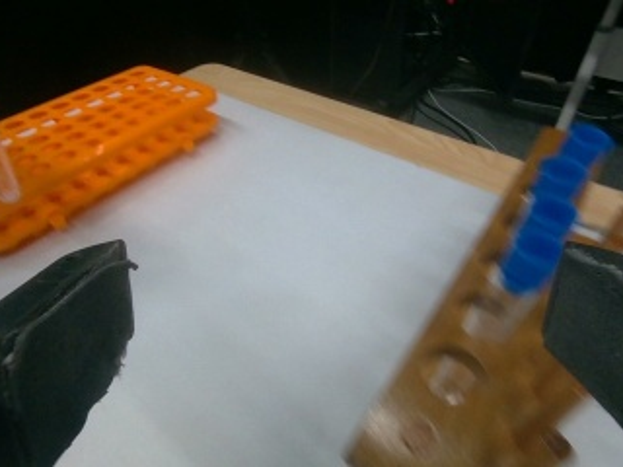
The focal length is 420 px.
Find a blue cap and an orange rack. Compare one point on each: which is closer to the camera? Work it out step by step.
Blue cap: at (530, 259), depth ≈ 13.2 cm
Orange rack: at (82, 143), depth ≈ 34.8 cm
Compare the depths: 13.2 < 34.8
Closer: blue cap
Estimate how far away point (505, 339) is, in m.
0.156
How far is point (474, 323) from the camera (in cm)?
16.3
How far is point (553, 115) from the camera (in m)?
1.682
